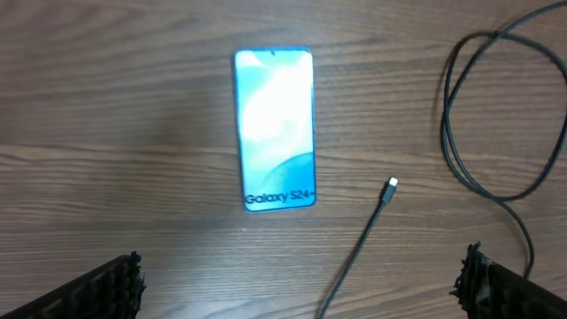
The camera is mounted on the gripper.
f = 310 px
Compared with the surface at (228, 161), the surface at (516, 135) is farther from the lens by 2.2 inches.
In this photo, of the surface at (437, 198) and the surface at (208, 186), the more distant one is the surface at (437, 198).
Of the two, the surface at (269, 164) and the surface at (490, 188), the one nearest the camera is the surface at (269, 164).
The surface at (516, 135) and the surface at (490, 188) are 2.8 inches apart.
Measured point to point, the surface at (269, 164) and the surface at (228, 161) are 1.6 inches apart.
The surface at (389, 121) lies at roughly 13.3 inches from the camera.
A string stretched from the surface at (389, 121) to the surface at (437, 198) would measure 4.4 inches.
